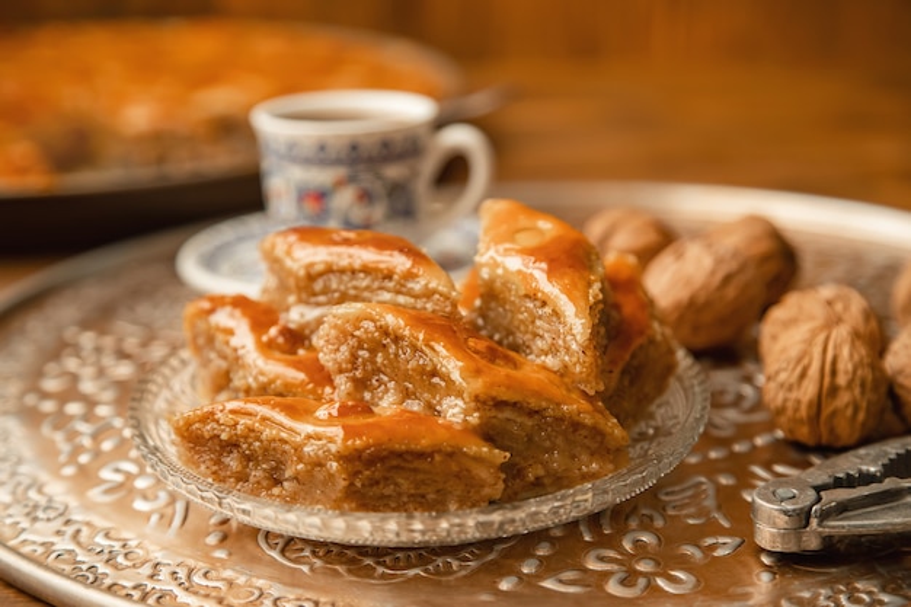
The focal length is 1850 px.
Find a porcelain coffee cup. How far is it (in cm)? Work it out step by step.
Pixel: (364, 162)
Opposite edges: (259, 147), (489, 176)
Span in the image = sqrt((489 - 259)**2 + (176 - 147)**2) = 232 px
Actual span ~ 7.7 cm
Distance = focal length * actual span / span in the image = 1850 * 7.7 / 232 = 61.4 cm
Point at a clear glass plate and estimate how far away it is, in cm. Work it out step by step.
Pixel: (421, 529)
Opposite edges: (159, 472), (691, 446)
Span in the image = sqrt((691 - 159)**2 + (472 - 446)**2) = 533 px
Actual span ~ 12.3 cm
Distance = focal length * actual span / span in the image = 1850 * 12.3 / 533 = 42.7 cm
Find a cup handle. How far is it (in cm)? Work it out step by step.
Pixel: (475, 181)
Opposite edges: (425, 237), (473, 127)
Span in the image = sqrt((473 - 425)**2 + (237 - 127)**2) = 120 px
Actual span ~ 4.2 cm
Distance = focal length * actual span / span in the image = 1850 * 4.2 / 120 = 64.8 cm
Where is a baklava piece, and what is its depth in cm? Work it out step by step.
Pixel: (339, 454)
Opposite edges: (176, 434), (499, 475)
Span in the image = sqrt((499 - 176)**2 + (475 - 434)**2) = 326 px
Actual span ~ 7.4 cm
Distance = focal length * actual span / span in the image = 1850 * 7.4 / 326 = 42.0 cm
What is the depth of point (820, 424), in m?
0.47
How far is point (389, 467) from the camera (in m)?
0.42
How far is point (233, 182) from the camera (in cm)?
69.0
